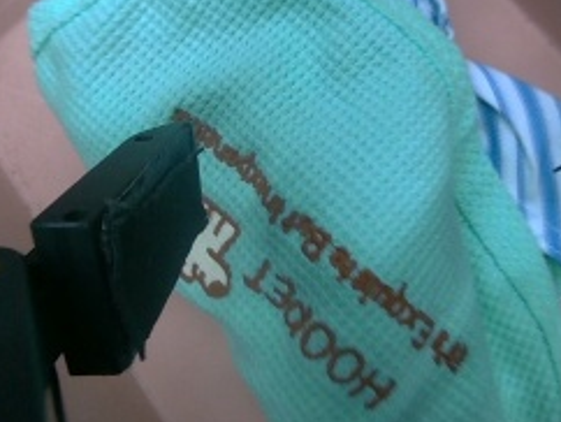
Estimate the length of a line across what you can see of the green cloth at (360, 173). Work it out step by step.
True size ≈ 9.2 cm
Opposite edges: (186, 295), (473, 95)
Size in the image = √((473 − 186)² + (295 − 95)²) = 350 px
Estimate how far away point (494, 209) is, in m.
0.139
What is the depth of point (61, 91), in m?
0.133
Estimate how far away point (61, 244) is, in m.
0.068
